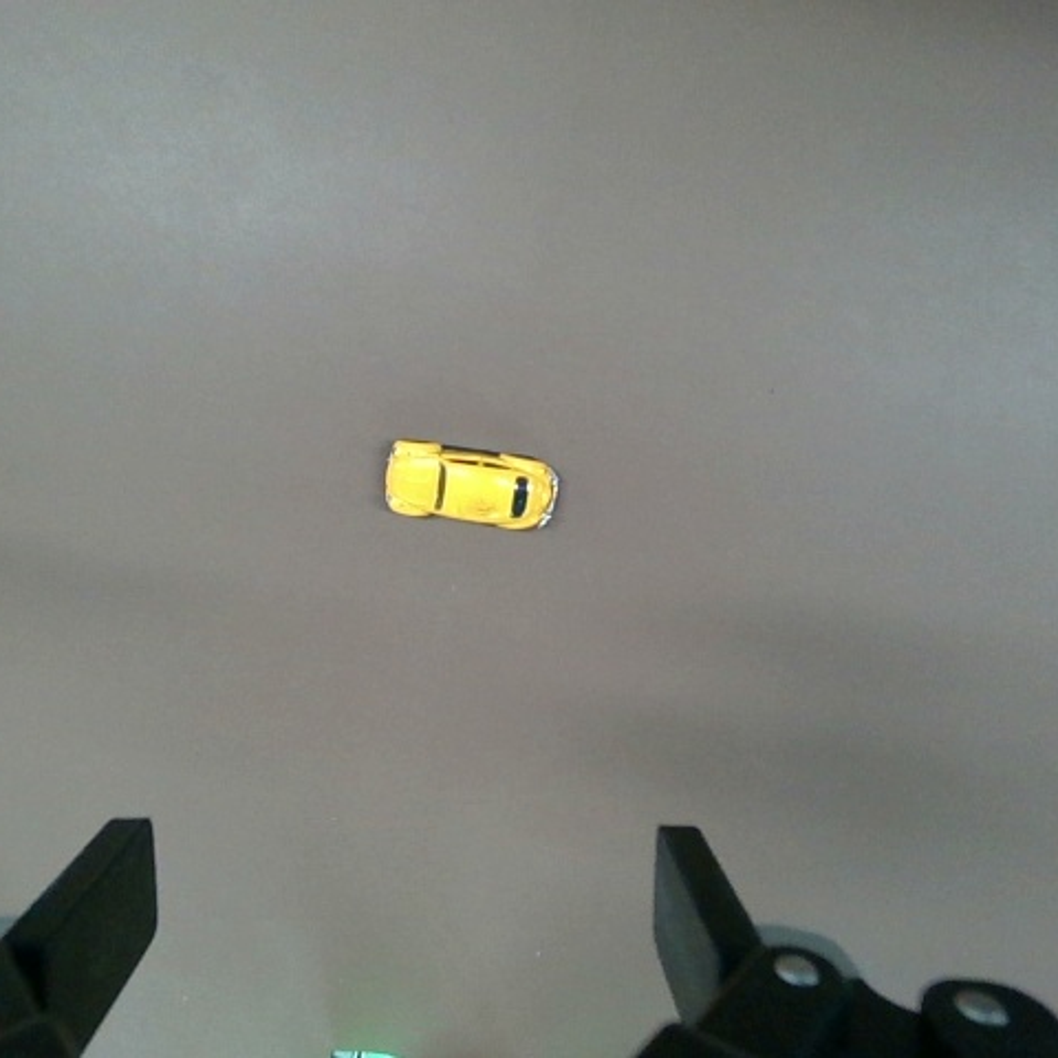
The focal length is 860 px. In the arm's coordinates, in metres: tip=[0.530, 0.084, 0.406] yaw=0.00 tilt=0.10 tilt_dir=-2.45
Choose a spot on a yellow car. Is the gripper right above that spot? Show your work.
Yellow car: at (499, 490)
Where the gripper would land: (492, 518)
Gap right in the image ≈ 0.004 m
Gap up in the image ≈ 0.019 m
Image right, in the arm's axes = (cos(yaw), sin(yaw)) = (cos(0.00), sin(0.00)) = (1.000, 0.000)
Image up, in the arm's axes = (-sin(yaw), cos(yaw)) = (0.000, 1.000)
Move = gap right · image right + gap up · image up = 0.004 · (1.000, 0.000) + 0.019 · (0.000, 1.000) = (0.004, 0.019) m
Target = tip + move = (0.530, 0.084) + (0.004, 0.019) = (0.534, 0.103) m
Length of the move = √(0.004² + 0.019²) = 0.019 m
Lined up (within 0.02 m)? 0.019 < 0.02, so yes
